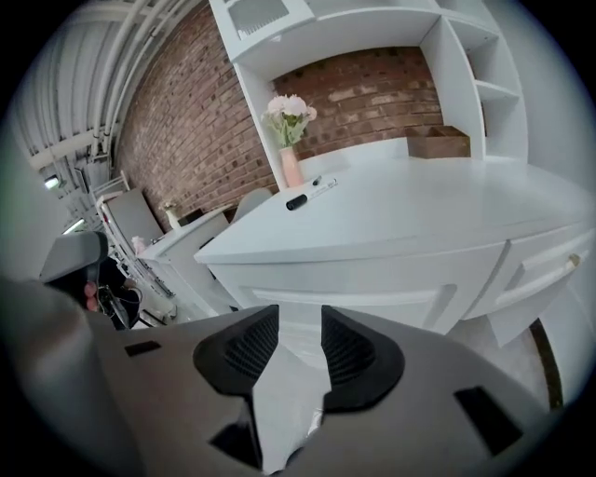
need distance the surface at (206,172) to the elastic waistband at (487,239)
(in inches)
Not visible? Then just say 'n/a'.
n/a

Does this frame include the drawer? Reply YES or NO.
YES

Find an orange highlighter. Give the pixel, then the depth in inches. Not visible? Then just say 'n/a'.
n/a

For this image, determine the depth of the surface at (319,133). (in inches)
around 23.1 in

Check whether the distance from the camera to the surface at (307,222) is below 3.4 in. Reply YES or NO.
NO

